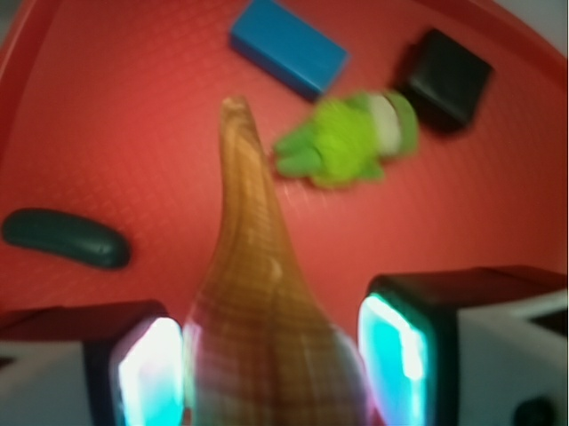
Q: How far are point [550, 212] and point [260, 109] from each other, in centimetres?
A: 20.4
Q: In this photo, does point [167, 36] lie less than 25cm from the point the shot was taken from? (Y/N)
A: Y
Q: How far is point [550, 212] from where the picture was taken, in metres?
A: 0.180
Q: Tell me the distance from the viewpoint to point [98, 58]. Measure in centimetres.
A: 15.9
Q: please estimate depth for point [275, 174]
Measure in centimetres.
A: 16.9
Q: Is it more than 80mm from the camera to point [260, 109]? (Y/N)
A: Y
